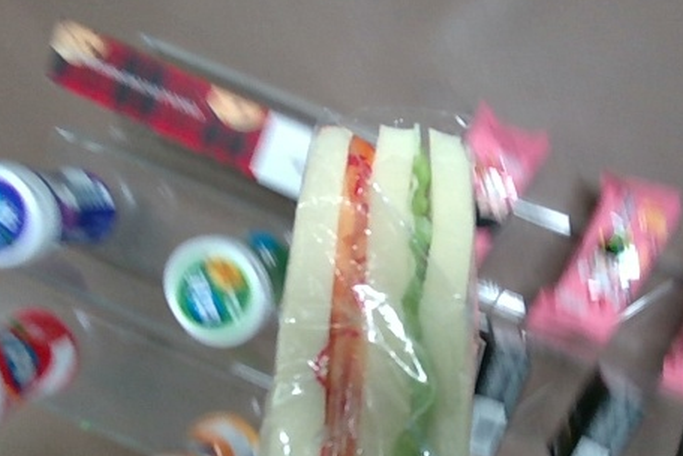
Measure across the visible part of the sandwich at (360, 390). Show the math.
True size ≈ 4.9 cm
Opposite edges: (273, 385), (470, 398)
Size in pixels = √((470 − 273)² + (398 − 385)²) = 197 px
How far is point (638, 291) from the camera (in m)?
0.47
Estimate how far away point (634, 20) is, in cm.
44.1
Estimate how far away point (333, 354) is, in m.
0.14
